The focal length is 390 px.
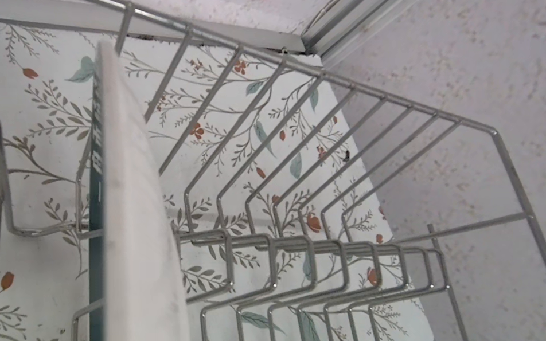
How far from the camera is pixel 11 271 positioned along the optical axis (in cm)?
16.9

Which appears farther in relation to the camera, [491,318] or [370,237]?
[491,318]

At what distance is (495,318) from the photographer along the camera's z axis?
43.3 cm

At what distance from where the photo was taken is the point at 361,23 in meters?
0.48

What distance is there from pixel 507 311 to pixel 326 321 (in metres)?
0.20

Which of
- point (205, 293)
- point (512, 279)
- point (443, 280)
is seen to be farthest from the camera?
point (443, 280)

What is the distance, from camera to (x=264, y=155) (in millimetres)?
342

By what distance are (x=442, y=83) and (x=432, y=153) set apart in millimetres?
64

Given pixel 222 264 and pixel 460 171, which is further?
pixel 460 171

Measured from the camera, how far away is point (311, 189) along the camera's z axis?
36.7 centimetres

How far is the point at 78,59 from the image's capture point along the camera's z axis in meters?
0.25

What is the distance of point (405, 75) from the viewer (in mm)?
474

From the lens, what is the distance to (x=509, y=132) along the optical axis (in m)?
0.42

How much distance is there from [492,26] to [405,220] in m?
0.18

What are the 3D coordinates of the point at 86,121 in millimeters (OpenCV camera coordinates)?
(-122, -31, 235)

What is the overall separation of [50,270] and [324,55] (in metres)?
0.41

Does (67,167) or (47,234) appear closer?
(47,234)

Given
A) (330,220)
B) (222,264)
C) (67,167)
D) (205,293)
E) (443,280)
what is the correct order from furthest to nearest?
(443,280)
(330,220)
(222,264)
(205,293)
(67,167)

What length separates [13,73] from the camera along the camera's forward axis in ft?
0.69

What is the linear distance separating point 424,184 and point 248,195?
0.754 ft

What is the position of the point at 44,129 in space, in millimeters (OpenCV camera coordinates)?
(-140, -25, 212)

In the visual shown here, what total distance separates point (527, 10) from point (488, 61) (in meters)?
0.04

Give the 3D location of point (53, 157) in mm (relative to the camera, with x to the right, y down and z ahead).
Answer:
(-132, -8, 209)
